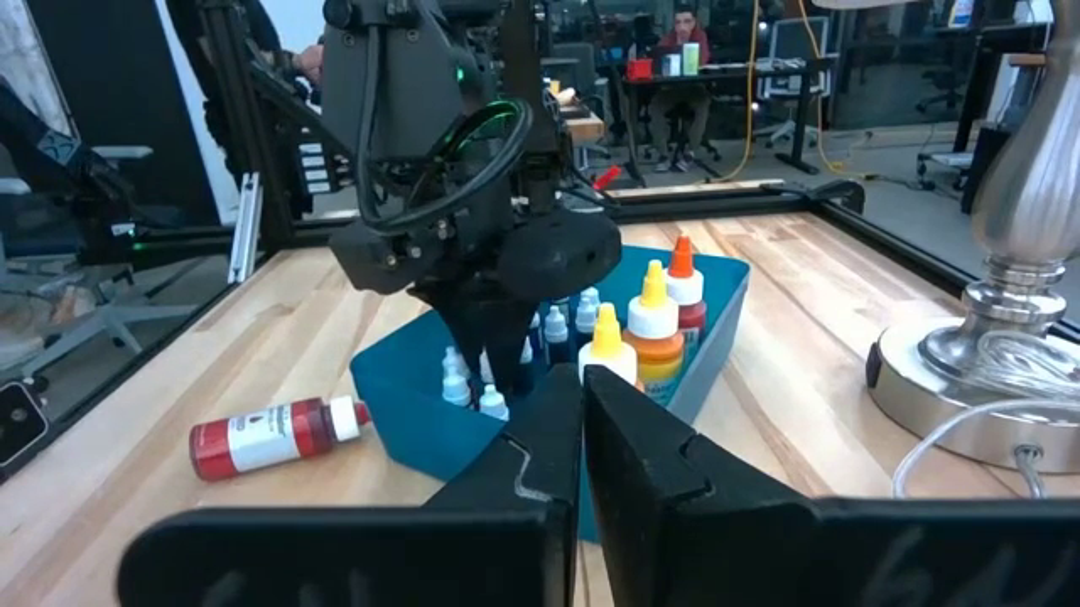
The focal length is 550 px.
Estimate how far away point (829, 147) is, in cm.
391.1
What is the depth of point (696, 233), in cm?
68.0
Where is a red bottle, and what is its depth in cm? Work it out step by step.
Pixel: (294, 430)
Edges: (273, 407), (285, 461)
Span in the image = √((285 − 273)² + (461 − 407)²) = 55 px
Actual span ≈ 3.4 cm
Depth = focal length × actual span ÷ span in the image = 550 × 3.4 ÷ 55 = 34.0 cm
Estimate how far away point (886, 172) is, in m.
3.534
